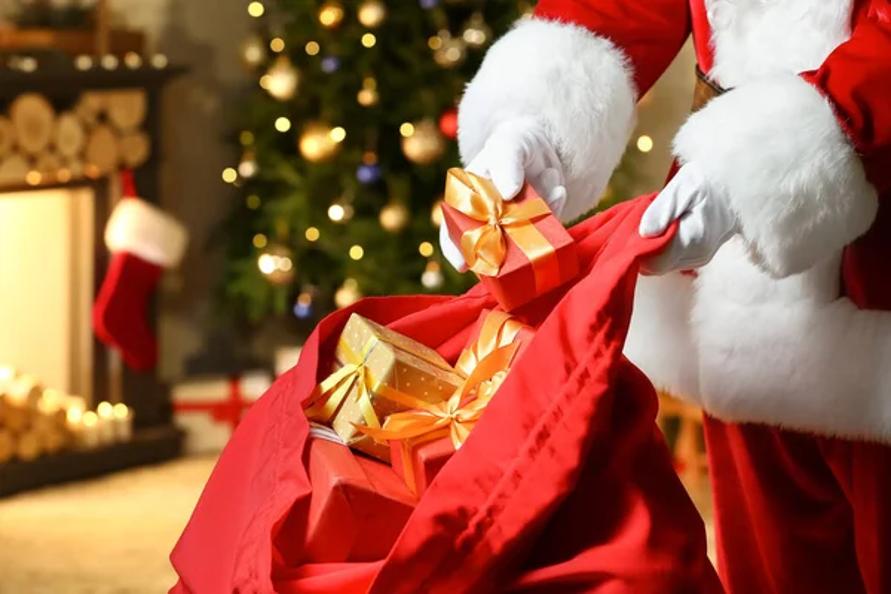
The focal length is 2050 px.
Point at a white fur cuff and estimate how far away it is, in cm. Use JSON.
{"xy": [556, 101], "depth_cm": 212.2}
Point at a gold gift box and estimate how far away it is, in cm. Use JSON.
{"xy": [383, 382], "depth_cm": 188.5}
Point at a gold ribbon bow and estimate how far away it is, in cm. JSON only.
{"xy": [447, 412], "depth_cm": 189.0}
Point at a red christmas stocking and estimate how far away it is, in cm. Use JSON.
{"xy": [135, 275], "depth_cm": 402.6}
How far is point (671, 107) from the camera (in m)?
4.17
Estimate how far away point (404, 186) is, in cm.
400.7
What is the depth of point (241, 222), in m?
4.32
